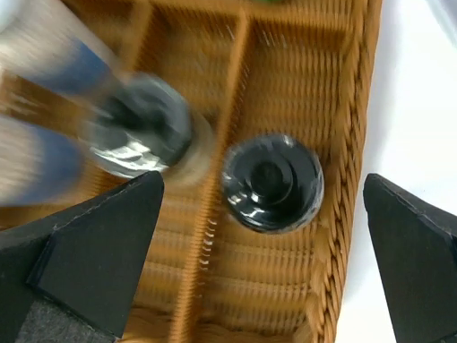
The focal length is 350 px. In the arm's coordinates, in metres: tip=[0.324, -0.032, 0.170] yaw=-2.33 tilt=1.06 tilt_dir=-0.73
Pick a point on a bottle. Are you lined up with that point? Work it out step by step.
Bottle: at (30, 33)
Going straight down, the gripper lands at: (270, 186)
Gap right in the picture ≈ -0.141 m
Gap up in the picture ≈ 0.089 m
Picture right, in the arm's axes = (cos(yaw), sin(yaw)) = (cos(-2.33), sin(-2.33)) = (-0.688, -0.725)
Picture up, in the arm's axes = (-sin(yaw), cos(yaw)) = (0.725, -0.688)
Move = gap right · picture right + gap up · picture up = -0.141 · (-0.688, -0.725) + 0.089 · (0.725, -0.688) = (0.162, 0.041) m
Target = tip + move = (0.324, -0.032) + (0.162, 0.041) = (0.486, 0.009) m
Length of the move = √(0.162² + 0.041²) = 0.167 m
Lined up (within 0.02 m)? 0.167 ≥ 0.02, so no
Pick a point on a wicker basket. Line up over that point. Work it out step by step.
Wicker basket: at (286, 67)
Going straight down, the gripper lands at: (270, 186)
Gap right in the picture ≈ 0.007 m
Gap up in the picture ≈ 0.115 m
Picture right, in the arm's axes = (cos(yaw), sin(yaw)) = (cos(-2.33), sin(-2.33)) = (-0.688, -0.725)
Picture up, in the arm's axes = (-sin(yaw), cos(yaw)) = (0.725, -0.688)
Move = gap right · picture right + gap up · picture up = 0.007 · (-0.688, -0.725) + 0.115 · (0.725, -0.688) = (0.079, -0.084) m
Target = tip + move = (0.324, -0.032) + (0.079, -0.084) = (0.403, -0.116) m
Length of the move = √(0.079² + (-0.084)²) = 0.115 m
Lined up already (within 0.02 m)? 0.115 ≥ 0.02, so no
